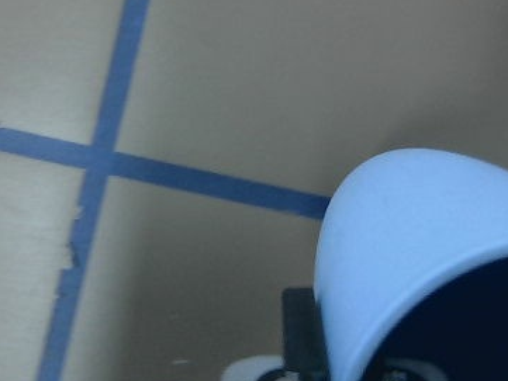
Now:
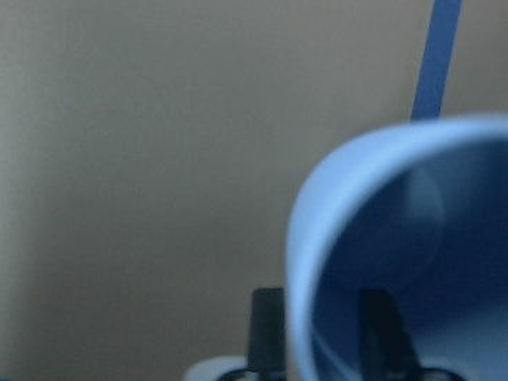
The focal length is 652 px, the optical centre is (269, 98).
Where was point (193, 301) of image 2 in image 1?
out of view
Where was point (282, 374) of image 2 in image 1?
on the gripper
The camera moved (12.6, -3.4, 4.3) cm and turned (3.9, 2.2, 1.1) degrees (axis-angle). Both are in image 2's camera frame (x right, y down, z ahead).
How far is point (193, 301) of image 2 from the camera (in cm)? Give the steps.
Match in image 1: out of view, so can't triangulate
Estimated depth ≈ 22.5 cm
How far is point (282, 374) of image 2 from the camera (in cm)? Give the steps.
Match in image 1: it moves with the camera, so can't triangulate
Estimated depth ≈ 12.1 cm
